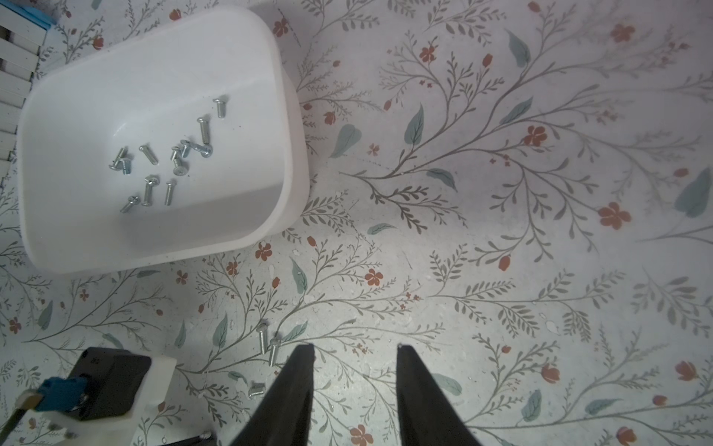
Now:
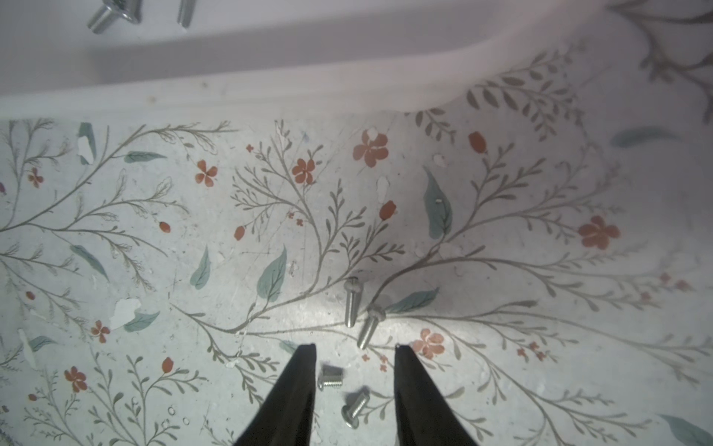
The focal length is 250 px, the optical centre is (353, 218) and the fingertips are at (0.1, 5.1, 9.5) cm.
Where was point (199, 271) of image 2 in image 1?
[180, 336]
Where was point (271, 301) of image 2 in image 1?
[221, 347]
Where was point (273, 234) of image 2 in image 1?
[219, 306]
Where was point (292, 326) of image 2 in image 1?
[234, 361]
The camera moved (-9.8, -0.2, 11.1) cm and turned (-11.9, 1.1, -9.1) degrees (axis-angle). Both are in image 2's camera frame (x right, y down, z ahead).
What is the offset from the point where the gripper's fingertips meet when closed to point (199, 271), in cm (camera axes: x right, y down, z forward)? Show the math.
Match in image 1: (180, 336)
Lens distortion: small, but non-square pixels can throw off triangulation
Estimated depth ≈ 14.9 cm
Right of the camera ≈ -9.2 cm
Down from the camera ≈ 3.0 cm
From the fingertips = (right, down, depth) − fingertips = (-9.2, 3.0, 14.9) − (0.1, 5.1, 9.5) = (-9.3, -2.1, 5.4) cm
Between the fingers? no
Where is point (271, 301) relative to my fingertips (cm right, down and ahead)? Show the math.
Match in image 1: (221, 347)
Lens distortion: small
With the camera's turn undone = (221, 347) rotated by (11.9, -1.1, 9.1) degrees = (211, 267)
Disparity in x = 211 − 271 = -60 px
Pixels from centre = 211 − 353 = -142 px
Depth = (focal length × move right − pixels from centre × move ahead) / disparity = (250 × (-9.8) − (-142) × 11.1) / (-60) = (-2450 − (-1576.2)) / (-60) = -873.8 / (-60) = 14.6 cm
Right of the camera ≈ -4.8 cm
Down from the camera ≈ 4.5 cm
From the fingertips = (right, down, depth) − fingertips = (-4.8, 4.5, 14.6) − (0.1, 5.1, 9.5) = (-4.9, -0.6, 5.1) cm
Between the fingers? no
